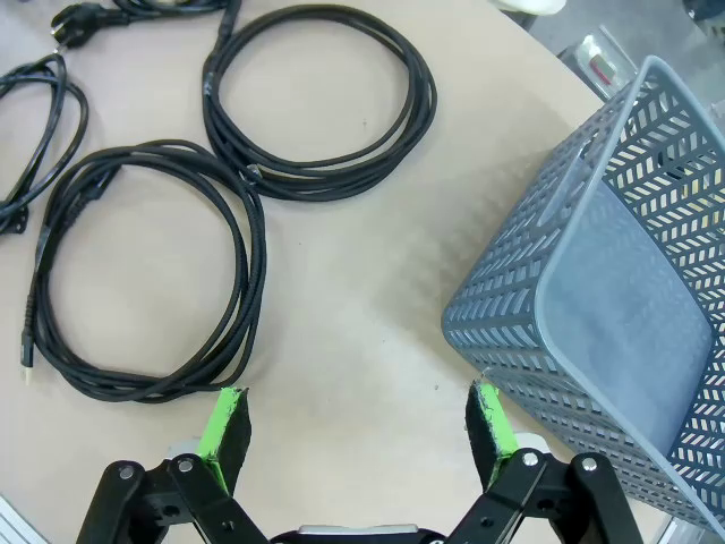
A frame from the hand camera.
[request] Estimate depth: pixel (459, 508). No need to be exact.
[reply] 25 centimetres
[request] does pixel (119, 155) exceed 10 centimetres in distance from the camera
Yes or no?
[reply] yes
[request] Can you tell if pixel (684, 379) is more than 20 centimetres away from the camera? Yes or no?
[reply] yes
[request] How distant is pixel (397, 19) from pixel (459, 508)? No need to be exact.
[reply] 38 centimetres
[request] What's the distance from my viewpoint to pixel (258, 61)? No need to be exact.
[reply] 27 centimetres
[request] For the log: distance between pixel (74, 243) and pixel (377, 366)? No need to be exact.
[reply] 22 centimetres
[request] How far from the camera would you say pixel (377, 366) is? No need to be exact.
[reply] 26 centimetres
